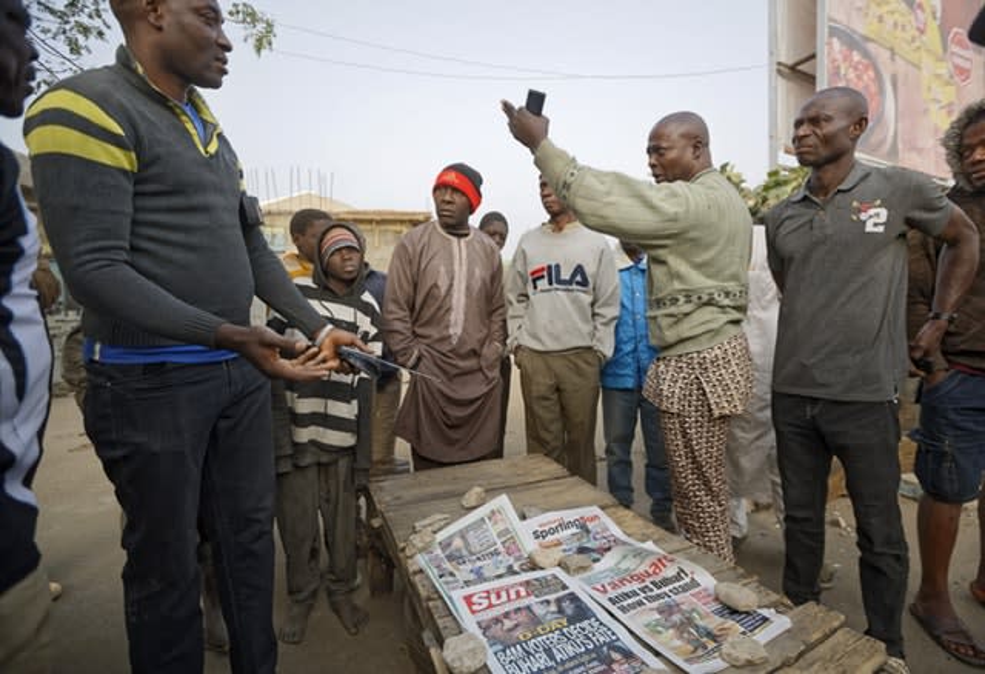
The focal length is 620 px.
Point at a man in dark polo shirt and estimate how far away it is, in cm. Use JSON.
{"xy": [850, 347], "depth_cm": 195.9}
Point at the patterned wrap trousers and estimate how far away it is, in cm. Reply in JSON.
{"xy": [702, 434], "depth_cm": 200.2}
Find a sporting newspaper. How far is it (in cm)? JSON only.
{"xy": [576, 531], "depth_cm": 191.8}
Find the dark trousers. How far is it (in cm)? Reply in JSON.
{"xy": [865, 491], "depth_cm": 195.6}
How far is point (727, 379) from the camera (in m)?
1.973
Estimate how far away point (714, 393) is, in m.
1.964
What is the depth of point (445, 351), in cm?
288.8
